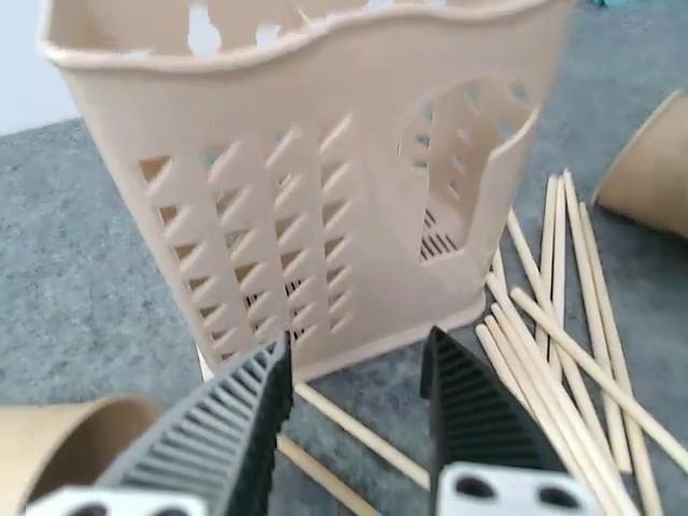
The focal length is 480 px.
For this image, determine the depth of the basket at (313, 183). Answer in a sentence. The depth of the basket at (313, 183) is 0.147 m.
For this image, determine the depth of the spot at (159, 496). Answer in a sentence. The depth of the spot at (159, 496) is 0.071 m.
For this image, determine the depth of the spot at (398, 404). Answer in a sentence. The depth of the spot at (398, 404) is 0.214 m.
